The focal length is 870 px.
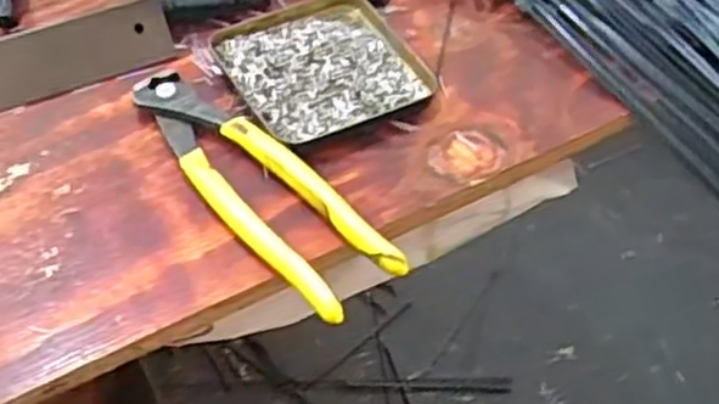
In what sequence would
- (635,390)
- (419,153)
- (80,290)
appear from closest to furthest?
(80,290) → (419,153) → (635,390)

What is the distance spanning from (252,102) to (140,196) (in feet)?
0.251

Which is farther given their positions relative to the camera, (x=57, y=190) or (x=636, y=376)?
(x=636, y=376)

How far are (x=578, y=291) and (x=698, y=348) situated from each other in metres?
0.170

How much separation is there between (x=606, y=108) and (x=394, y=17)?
0.427 feet

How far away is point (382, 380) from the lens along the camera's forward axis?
113.5 centimetres

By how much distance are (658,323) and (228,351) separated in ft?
1.967

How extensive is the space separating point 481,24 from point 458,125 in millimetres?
82

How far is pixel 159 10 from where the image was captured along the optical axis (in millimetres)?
470

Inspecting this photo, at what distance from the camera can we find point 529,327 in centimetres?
122.9

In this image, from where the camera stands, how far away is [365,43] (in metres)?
0.486

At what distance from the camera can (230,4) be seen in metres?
0.493

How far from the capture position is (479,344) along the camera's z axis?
1203 mm

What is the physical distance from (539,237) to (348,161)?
91.8cm

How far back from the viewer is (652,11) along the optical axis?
1.614 feet

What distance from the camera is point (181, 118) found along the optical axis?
438mm

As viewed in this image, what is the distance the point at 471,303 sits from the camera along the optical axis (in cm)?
123.2

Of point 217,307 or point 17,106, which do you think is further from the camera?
point 17,106

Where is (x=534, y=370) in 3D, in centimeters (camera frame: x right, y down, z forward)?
(23.4, 22.5, 119.0)

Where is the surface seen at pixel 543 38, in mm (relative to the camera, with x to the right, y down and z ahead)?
(104, -93, 502)

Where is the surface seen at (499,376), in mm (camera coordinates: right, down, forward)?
(185, 232, 1181)

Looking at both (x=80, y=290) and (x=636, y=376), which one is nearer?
(x=80, y=290)

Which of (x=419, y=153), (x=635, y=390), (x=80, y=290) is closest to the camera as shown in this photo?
(x=80, y=290)
